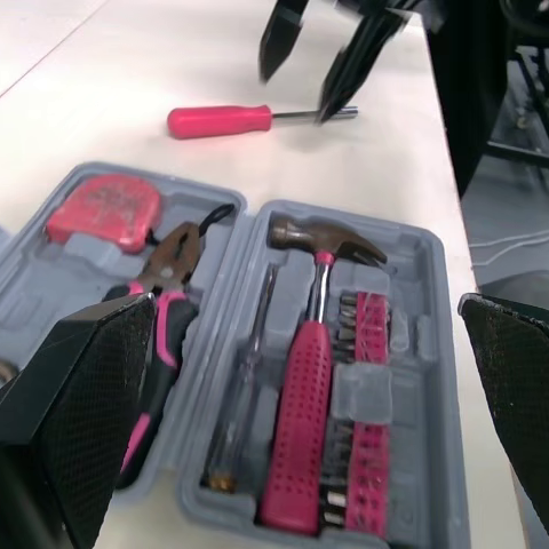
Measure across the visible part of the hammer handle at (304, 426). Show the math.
Real size ≈ 2.1 cm
Edge pixels: (277, 424), (323, 429)
Size in pixels = √((323 − 277)² + (429 − 424)²) = 46 px
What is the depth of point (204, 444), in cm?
19.3
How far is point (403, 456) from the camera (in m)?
0.21
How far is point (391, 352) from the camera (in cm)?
23.7
